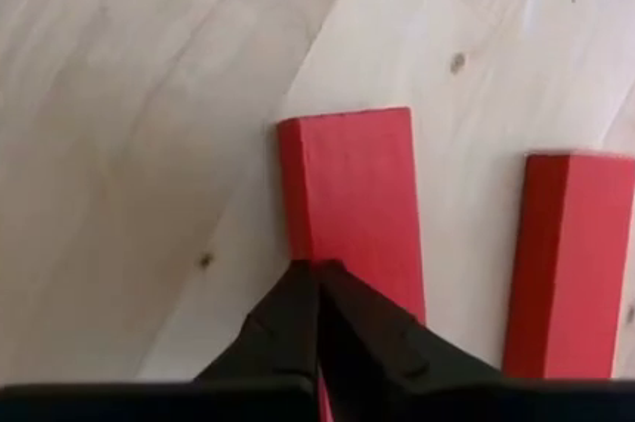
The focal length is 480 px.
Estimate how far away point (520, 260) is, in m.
0.118
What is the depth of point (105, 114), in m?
0.090
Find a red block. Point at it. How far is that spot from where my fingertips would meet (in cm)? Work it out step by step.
Where the fingertips would meet: pixel (311, 279), depth ≈ 10.9 cm
Red block: pixel (578, 185), depth ≈ 11.1 cm
Forward = object depth − fingertip depth = 11.1 − 10.9 = 0.2 cm
Right of the fingertips ≈ 6.2 cm
Down from the fingertips ≈ -2.1 cm
Total distance = √(forward² + right² + down²) = √(0.2² + 6.2² + (-2.1)²) = 6.5 cm
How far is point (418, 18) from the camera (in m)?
0.102
